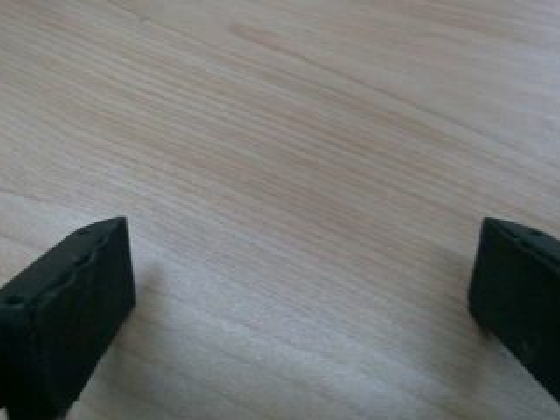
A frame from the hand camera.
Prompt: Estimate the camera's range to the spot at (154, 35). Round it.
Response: About 15 centimeters.

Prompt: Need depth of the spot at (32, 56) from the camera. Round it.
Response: About 14 centimeters.

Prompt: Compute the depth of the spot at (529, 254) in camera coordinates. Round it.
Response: About 7 centimeters.

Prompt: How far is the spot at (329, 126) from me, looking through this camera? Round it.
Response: About 13 centimeters.

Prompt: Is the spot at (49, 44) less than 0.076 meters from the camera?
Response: No.

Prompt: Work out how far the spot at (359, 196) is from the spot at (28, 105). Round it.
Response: About 12 centimeters.

